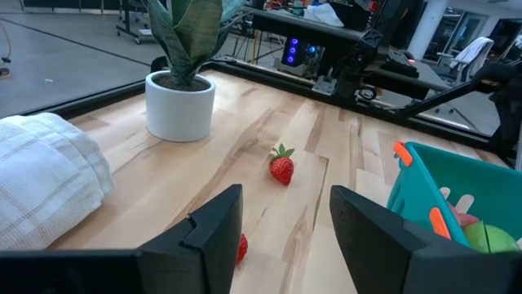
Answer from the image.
Operator: Suppose the small red strawberry near (283, 167) and the tupperware were aligned directly in front of the lens, one behind the other. Which would be hidden, the small red strawberry near (283, 167) or the tupperware?
[a] the tupperware
[b] the small red strawberry
Robot: [b]
Operator: If you ran a tape measure from the lens to each object, which of the small red strawberry near (283, 167) or the tupperware would give the larger reading?
[a] the tupperware
[b] the small red strawberry
Robot: [b]
Operator: If the gripper were directly over the small red strawberry near (283, 167) but should be over the tupperware, which way should it shift to correct the error, left or right?
[a] left
[b] right
Robot: [b]
Operator: To find the small red strawberry near (283, 167) in the image after spotting the tupperware, should I look left or right?
[a] right
[b] left
Robot: [b]
